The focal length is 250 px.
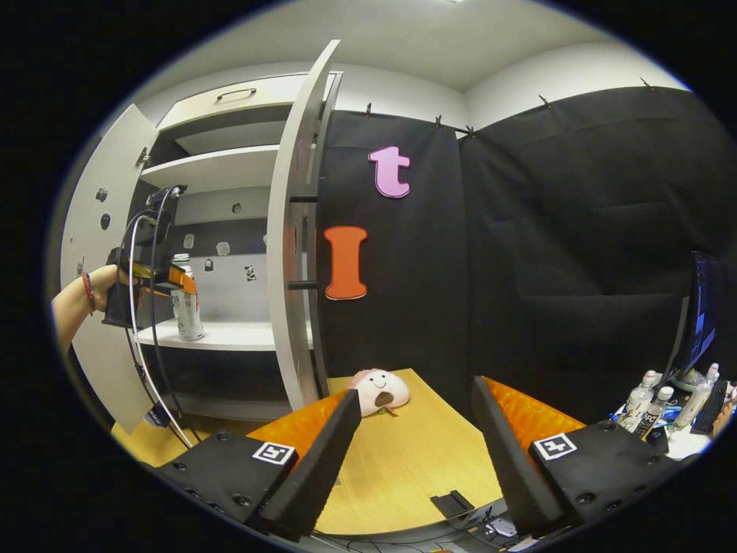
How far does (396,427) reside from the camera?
0.638 meters

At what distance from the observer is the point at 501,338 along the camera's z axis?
0.989 meters

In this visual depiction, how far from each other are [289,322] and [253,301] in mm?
600

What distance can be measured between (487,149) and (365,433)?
5.136ft

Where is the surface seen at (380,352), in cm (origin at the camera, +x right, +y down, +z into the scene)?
(4.6, 39.0, 105.8)

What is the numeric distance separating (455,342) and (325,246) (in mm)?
818

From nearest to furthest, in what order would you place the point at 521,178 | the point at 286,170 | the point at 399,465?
the point at 286,170 → the point at 399,465 → the point at 521,178

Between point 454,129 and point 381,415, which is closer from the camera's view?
point 381,415

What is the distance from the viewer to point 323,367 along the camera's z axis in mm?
488

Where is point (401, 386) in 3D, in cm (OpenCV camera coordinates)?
(10.3, 43.2, 76.6)

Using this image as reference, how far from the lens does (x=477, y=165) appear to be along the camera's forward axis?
44.29 inches

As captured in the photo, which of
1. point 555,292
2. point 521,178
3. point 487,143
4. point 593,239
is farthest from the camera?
point 487,143

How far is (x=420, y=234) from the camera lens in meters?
1.101

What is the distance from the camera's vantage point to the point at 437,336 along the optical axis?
1117 mm

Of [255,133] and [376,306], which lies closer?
[255,133]

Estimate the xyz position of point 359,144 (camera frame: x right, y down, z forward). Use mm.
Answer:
(-71, -732, 1053)

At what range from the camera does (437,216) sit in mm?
1124

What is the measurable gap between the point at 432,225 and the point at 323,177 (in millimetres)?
571

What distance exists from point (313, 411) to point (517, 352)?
1.096m

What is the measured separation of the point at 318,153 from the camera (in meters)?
0.468

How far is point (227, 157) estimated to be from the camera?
18.89 inches

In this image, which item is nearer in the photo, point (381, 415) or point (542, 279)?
point (381, 415)

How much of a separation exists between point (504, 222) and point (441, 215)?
1.029 ft
